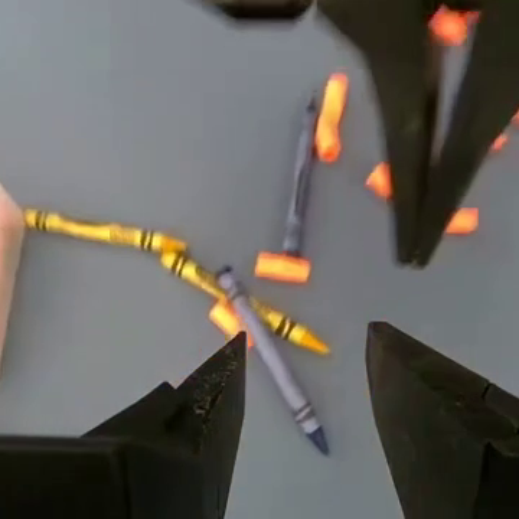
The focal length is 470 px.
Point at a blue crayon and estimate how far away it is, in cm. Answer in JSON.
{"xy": [303, 413], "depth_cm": 20.6}
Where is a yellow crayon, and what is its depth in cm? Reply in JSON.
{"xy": [111, 232], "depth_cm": 23.9}
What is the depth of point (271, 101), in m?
0.263
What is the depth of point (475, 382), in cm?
7.5
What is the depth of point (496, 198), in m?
0.230
